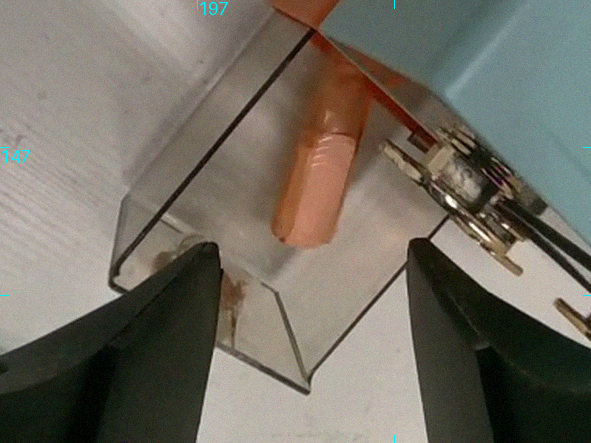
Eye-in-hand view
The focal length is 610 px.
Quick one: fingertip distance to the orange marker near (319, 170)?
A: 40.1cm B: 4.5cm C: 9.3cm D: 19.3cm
C
